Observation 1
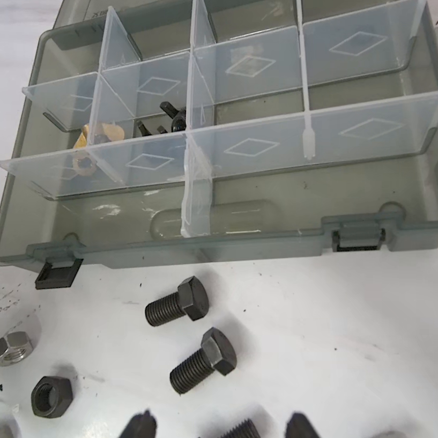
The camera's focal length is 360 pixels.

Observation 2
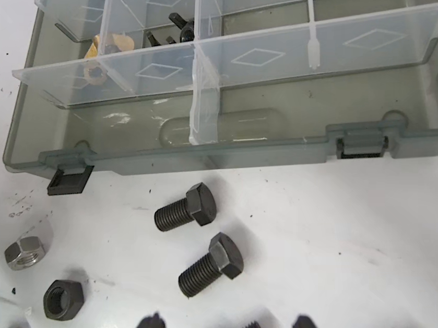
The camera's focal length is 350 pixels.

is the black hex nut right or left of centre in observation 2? Left.
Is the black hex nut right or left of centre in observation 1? Left.
